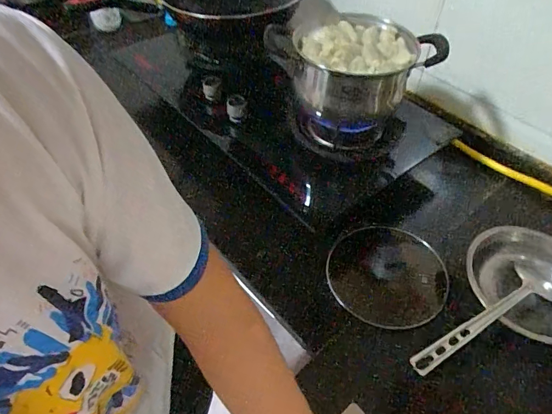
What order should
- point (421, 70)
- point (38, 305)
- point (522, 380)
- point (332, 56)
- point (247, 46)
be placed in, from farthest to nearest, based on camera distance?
point (421, 70) > point (247, 46) > point (332, 56) > point (522, 380) > point (38, 305)

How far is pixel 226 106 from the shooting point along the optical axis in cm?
84.4

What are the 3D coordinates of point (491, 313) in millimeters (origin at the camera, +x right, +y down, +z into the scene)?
(308, 152, 592)

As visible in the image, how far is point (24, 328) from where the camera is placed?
0.225m

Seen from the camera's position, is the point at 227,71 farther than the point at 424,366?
Yes

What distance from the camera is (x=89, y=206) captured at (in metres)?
0.249

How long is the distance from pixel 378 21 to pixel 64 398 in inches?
29.91

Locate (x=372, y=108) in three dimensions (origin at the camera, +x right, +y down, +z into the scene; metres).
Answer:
(0.165, -0.168, 0.708)

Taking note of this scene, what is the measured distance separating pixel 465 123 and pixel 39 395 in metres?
0.900

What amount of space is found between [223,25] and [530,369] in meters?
0.774

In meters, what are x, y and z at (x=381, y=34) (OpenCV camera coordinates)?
(0.188, -0.308, 0.743)

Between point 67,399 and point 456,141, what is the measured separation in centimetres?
84.2

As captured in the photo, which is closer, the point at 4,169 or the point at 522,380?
the point at 4,169

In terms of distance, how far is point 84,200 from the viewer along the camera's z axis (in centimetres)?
24.6

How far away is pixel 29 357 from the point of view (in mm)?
234

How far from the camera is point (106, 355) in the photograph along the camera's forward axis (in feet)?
0.922

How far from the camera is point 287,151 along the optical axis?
2.917ft

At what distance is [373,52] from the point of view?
71.6cm

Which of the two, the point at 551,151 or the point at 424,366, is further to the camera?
the point at 551,151

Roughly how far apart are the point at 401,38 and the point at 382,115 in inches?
5.48

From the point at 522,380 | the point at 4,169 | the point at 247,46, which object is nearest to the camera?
the point at 4,169

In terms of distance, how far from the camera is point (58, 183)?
228mm

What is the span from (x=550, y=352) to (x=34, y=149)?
669mm
